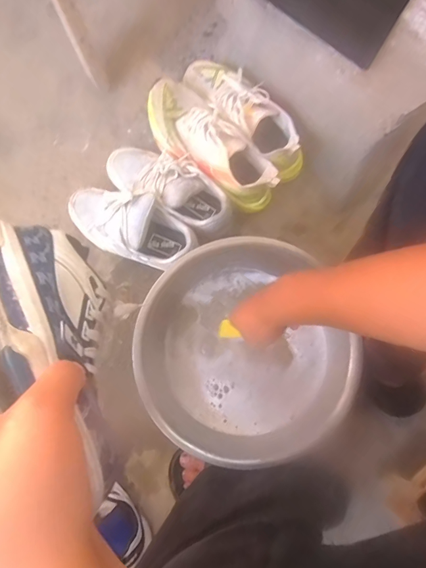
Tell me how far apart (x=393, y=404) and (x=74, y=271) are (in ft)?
2.043

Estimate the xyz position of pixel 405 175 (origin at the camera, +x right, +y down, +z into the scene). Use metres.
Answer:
(0.199, -0.112, 0.413)

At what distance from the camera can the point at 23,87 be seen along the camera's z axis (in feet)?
2.785

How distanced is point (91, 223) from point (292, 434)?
0.519m

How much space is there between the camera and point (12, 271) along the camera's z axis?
28.9 centimetres

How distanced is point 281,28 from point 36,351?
27.01 inches

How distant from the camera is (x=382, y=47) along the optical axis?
2.315 ft

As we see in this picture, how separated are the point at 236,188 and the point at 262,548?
549mm

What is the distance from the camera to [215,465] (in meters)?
0.610

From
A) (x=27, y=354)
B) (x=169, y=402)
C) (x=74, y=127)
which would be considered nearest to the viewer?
(x=27, y=354)

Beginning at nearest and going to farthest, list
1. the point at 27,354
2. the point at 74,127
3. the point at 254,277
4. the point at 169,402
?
the point at 27,354
the point at 169,402
the point at 254,277
the point at 74,127

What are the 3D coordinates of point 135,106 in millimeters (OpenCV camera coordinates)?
(-160, -368, 830)

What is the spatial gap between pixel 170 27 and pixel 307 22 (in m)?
0.325

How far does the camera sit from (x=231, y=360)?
71.5 centimetres

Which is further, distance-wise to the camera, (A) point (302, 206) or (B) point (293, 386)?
(A) point (302, 206)

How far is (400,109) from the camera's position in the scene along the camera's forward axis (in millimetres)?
664

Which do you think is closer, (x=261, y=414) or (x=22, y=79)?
(x=261, y=414)

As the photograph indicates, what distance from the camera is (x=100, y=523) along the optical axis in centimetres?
60.9

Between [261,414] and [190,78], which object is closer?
[261,414]

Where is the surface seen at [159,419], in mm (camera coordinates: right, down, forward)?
(-86, 217, 632)

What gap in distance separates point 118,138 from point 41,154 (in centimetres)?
15.8

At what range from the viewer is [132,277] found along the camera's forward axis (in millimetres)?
758

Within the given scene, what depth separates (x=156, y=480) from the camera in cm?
70.3
